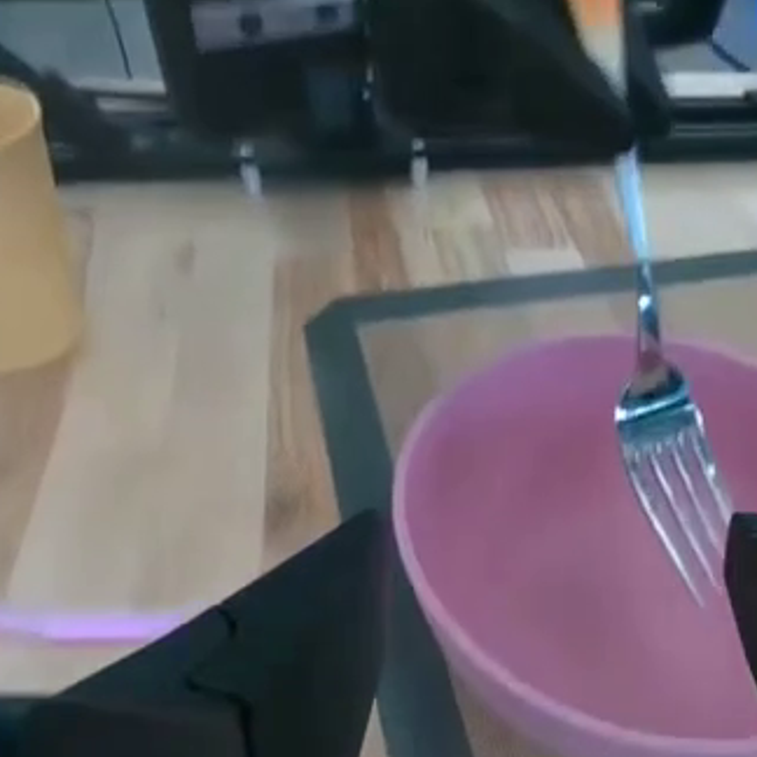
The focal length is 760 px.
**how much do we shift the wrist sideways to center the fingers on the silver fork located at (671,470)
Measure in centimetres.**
right by 3.6

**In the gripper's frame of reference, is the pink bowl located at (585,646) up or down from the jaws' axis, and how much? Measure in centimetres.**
down by 10.4

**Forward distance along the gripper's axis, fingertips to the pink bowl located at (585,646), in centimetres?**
11.2

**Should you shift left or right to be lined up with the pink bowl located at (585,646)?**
right

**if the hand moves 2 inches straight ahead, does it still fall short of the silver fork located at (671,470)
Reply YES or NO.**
YES

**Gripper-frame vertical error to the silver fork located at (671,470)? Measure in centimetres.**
down by 2.6

